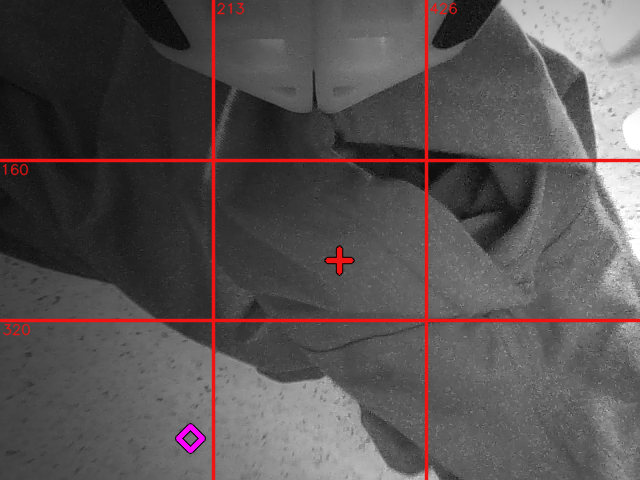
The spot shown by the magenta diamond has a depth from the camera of 230 mm.
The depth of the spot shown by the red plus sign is 144 mm.
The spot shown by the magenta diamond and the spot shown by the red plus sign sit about 163 mm from each other.
